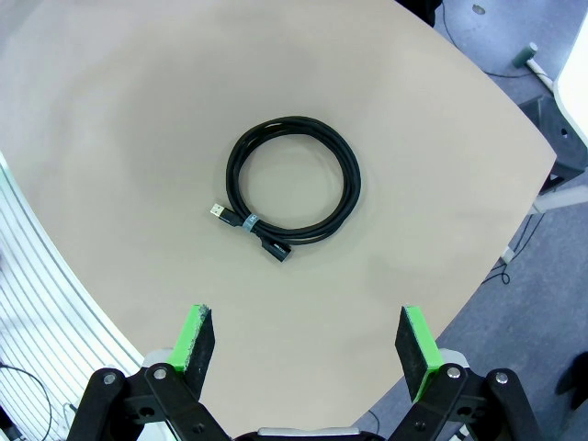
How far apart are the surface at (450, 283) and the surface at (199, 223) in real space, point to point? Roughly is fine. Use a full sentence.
The 3D distance between the surface at (450, 283) and the surface at (199, 223) comes to 31 cm.
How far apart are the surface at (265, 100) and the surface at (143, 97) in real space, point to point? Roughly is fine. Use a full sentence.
The 3D distance between the surface at (265, 100) and the surface at (143, 97) comes to 17 cm.
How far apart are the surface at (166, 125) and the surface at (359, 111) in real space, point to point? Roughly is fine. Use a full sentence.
The 3D distance between the surface at (166, 125) and the surface at (359, 111) comes to 24 cm.
